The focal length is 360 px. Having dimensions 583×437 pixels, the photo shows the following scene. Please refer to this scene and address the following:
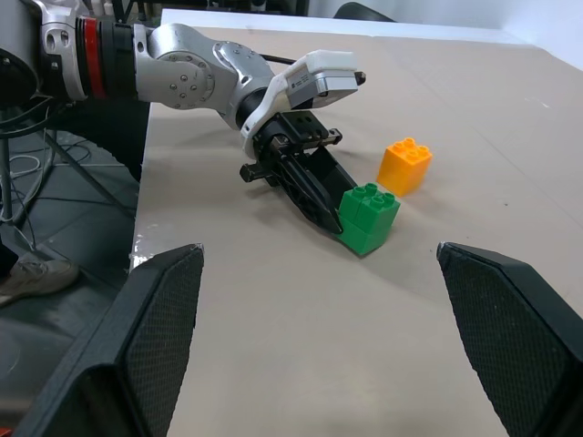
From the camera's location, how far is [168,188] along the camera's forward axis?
301 mm

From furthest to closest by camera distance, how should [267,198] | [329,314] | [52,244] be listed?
[52,244] → [267,198] → [329,314]

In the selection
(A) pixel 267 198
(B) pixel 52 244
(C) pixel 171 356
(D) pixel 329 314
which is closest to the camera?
(C) pixel 171 356

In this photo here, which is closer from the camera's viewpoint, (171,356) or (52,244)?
(171,356)

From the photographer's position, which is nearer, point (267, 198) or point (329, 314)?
point (329, 314)

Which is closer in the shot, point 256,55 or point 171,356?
point 171,356

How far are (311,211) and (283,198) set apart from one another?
42 mm

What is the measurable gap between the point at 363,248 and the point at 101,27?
0.245 meters

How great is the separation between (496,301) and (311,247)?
0.634 feet

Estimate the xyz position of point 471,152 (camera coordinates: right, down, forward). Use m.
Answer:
(0.202, -0.072, 0.391)

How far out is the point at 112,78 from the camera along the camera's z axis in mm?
268

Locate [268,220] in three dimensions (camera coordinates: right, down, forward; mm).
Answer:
(-14, 2, 283)

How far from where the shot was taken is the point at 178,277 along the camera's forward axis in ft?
0.267

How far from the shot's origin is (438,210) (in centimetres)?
31.2

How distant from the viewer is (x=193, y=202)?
0.292m

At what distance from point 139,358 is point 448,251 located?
0.078 m

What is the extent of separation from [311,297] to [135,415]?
0.585 ft

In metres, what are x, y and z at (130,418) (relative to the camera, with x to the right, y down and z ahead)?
(-0.027, 0.034, 0.061)

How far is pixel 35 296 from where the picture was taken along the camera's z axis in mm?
1083

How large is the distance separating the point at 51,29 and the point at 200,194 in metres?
0.152

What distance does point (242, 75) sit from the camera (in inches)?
11.33

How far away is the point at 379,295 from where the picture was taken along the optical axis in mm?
238

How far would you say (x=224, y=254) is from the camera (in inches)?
10.03
